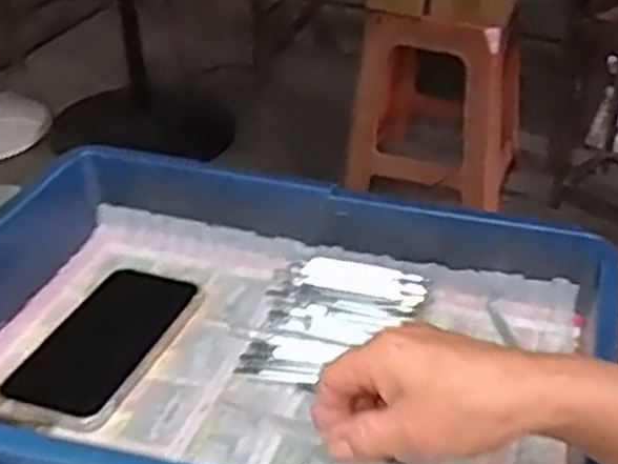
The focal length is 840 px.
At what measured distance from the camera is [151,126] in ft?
7.199

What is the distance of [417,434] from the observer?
13.97 inches

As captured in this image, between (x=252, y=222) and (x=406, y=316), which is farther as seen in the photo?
(x=252, y=222)

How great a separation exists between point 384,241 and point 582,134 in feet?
5.197

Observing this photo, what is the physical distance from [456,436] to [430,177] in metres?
1.493

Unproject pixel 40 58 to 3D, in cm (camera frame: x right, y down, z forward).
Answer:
(-63.9, -42.3, 223.6)

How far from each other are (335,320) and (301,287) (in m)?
0.046

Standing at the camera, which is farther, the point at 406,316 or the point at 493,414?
the point at 406,316

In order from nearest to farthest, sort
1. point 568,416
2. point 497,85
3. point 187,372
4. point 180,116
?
point 568,416 < point 187,372 < point 497,85 < point 180,116

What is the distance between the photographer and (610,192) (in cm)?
187.9

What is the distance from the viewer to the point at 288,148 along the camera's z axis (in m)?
2.209

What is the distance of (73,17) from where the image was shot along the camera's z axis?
2558 millimetres

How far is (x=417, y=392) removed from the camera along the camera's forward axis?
1.173 feet

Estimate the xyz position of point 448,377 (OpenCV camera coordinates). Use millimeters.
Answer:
(60, 62, 353)

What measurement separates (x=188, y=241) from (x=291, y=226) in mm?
88

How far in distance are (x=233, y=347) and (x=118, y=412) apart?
8.7cm

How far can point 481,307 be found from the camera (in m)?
0.637

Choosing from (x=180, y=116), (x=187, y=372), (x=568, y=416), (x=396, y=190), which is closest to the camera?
(x=568, y=416)

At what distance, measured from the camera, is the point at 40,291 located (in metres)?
0.678

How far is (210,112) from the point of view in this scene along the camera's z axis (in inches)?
85.57

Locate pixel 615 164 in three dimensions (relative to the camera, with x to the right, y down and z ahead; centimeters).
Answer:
(75.6, -16.8, 198.4)

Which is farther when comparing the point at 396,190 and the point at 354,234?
the point at 396,190

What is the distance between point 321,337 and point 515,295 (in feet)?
0.506
